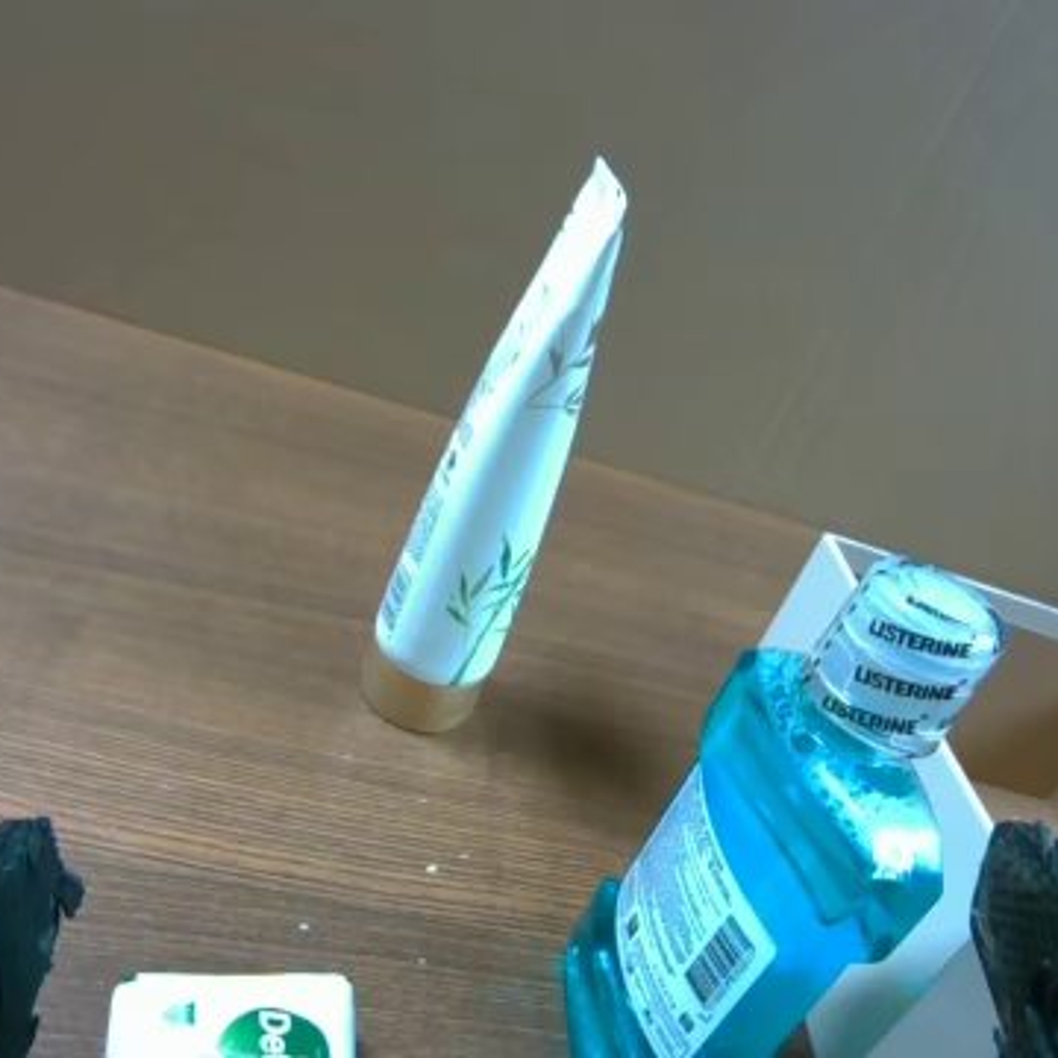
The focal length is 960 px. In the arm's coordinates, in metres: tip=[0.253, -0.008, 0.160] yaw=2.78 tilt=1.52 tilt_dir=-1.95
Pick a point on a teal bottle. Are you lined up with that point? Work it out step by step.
Teal bottle: at (786, 880)
Going straight down, the gripper lands: below the picture
Error right in the picture ≈ 0.085 m
Error up in the picture ≈ 0.077 m
Picture right, in the arm's axes = (cos(yaw), sin(yaw)) = (cos(2.78), sin(2.78)) = (-0.935, 0.354)
Picture up, in the arm's axes = (-sin(yaw), cos(yaw)) = (-0.354, -0.935)
Move = error right × picture right + error up × picture up = 0.085 × (-0.935, 0.354) + 0.077 × (-0.354, -0.935) = (-0.107, -0.042) m
Goal = tip + move = (0.253, -0.008) + (-0.107, -0.042) = (0.146, -0.050) m
Length of the move = √((-0.107)² + (-0.042)²) = 0.115 m
Lined up (within 0.02 m)? 0.115 ≥ 0.02, so no
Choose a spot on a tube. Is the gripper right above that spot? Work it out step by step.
Tube: at (465, 562)
Going straight down, the gripper lands: below the picture
Error right in the picture ≈ 0.014 m
Error up in the picture ≈ 0.216 m
Picture right, in the arm's axes = (cos(yaw), sin(yaw)) = (cos(2.78), sin(2.78)) = (-0.935, 0.354)
Picture up, in the arm's axes = (-sin(yaw), cos(yaw)) = (-0.354, -0.935)
Move = error right × picture right + error up × picture up = 0.014 × (-0.935, 0.354) + 0.216 × (-0.354, -0.935) = (-0.090, -0.197) m
Goal = tip + move = (0.253, -0.008) + (-0.090, -0.197) = (0.163, -0.205) m
Length of the move = √((-0.090)² + (-0.197)²) = 0.217 m
Lined up (within 0.02 m)? 0.217 ≥ 0.02, so no
